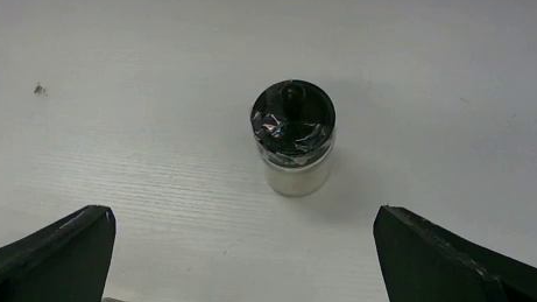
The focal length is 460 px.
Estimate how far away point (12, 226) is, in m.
0.446
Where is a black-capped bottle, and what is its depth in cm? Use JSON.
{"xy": [294, 139], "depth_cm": 32.3}
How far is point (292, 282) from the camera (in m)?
0.395
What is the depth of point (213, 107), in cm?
46.2
